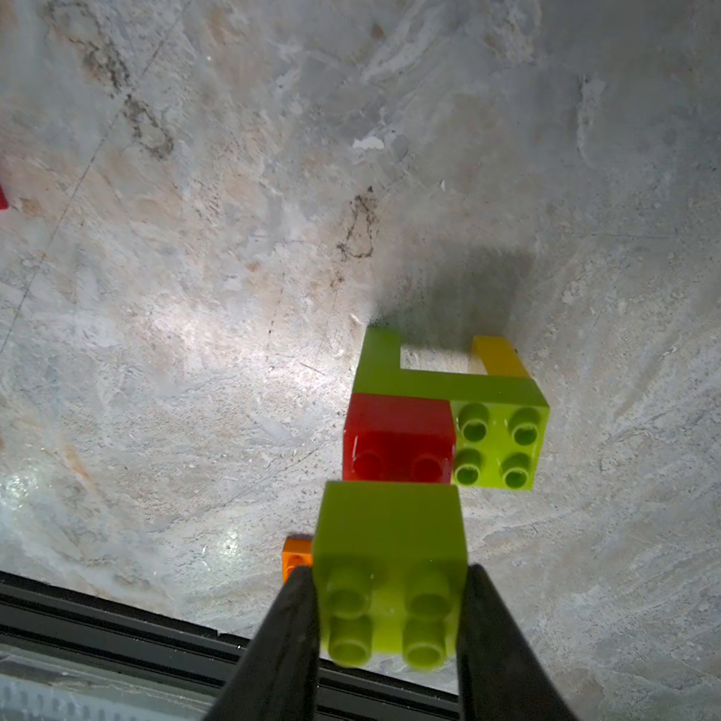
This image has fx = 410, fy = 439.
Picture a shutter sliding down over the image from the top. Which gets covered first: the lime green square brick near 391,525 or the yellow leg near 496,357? The yellow leg.
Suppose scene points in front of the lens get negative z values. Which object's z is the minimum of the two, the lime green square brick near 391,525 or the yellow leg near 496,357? The yellow leg.
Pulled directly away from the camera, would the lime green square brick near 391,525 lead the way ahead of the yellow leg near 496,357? No.
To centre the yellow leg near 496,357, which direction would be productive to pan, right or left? Right.
